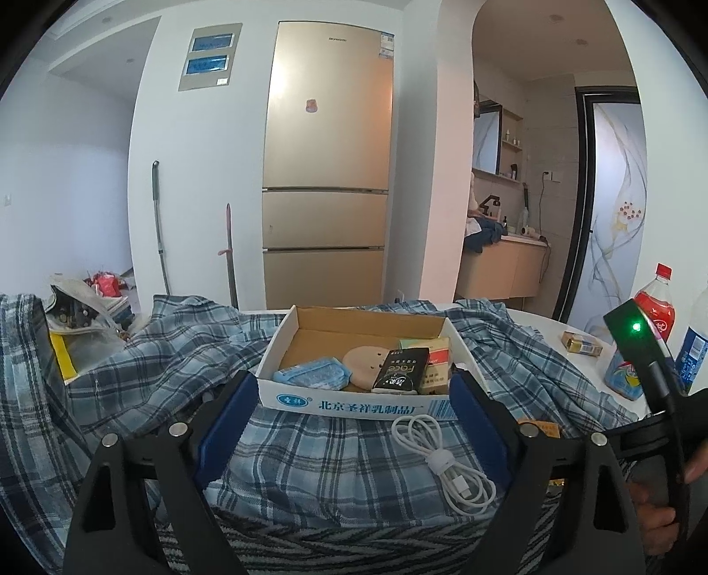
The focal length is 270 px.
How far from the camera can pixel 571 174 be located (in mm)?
1373

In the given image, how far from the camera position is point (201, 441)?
0.060 meters

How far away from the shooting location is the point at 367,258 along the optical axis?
1.172 m

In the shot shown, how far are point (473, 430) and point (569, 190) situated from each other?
2.222m

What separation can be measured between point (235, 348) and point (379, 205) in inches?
36.57

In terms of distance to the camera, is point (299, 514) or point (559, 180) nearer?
point (299, 514)

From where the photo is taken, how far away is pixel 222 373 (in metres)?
0.281

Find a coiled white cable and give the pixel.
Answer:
[438,460]

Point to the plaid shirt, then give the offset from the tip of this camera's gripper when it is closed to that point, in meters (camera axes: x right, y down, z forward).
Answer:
[146, 376], offset (-0.237, 0.055, 0.105)

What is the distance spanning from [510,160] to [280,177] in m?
1.816

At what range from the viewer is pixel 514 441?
0.061 metres

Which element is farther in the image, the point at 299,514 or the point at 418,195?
the point at 418,195

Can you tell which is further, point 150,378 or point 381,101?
point 381,101

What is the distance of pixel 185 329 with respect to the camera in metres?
0.343

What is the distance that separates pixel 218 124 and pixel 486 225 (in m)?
1.625

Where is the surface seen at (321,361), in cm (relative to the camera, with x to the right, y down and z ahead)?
(-3.6, 7.2, 30.4)

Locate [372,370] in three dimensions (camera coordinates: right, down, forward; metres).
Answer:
(0.023, 0.086, 0.316)

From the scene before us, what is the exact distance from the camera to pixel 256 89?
114.6 cm

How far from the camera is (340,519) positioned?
0.470 ft

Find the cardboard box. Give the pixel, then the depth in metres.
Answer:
(354, 400), 0.244 metres
